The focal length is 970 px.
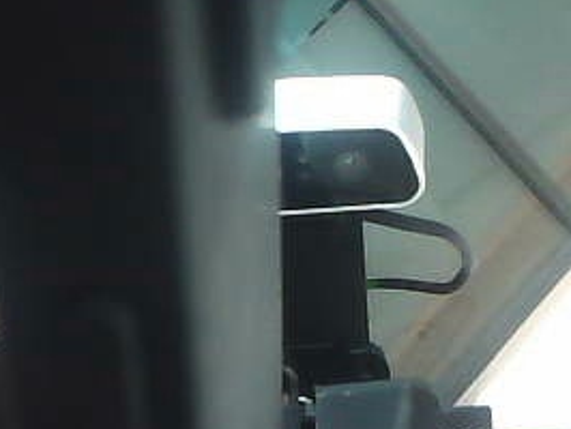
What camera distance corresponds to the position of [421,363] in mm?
3223

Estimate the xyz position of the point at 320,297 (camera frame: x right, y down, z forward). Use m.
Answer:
(0.009, 0.021, 0.251)

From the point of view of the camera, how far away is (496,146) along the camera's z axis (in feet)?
10.737

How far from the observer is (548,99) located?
3315 millimetres

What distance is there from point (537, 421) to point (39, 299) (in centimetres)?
87.8

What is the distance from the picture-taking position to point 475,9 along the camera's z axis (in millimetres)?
3309

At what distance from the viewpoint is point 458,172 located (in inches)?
128.67

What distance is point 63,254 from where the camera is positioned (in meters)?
0.063

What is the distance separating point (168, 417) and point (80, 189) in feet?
0.060

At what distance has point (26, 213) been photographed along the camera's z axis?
0.202ft

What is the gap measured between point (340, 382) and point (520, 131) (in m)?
3.166

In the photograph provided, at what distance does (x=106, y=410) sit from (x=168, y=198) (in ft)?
0.052

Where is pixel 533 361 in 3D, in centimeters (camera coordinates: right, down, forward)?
(24.7, 14.5, 98.8)

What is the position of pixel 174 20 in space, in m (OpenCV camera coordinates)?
(-0.007, -0.012, 0.059)

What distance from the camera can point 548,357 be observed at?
0.967m

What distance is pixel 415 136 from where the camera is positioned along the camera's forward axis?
22.7cm
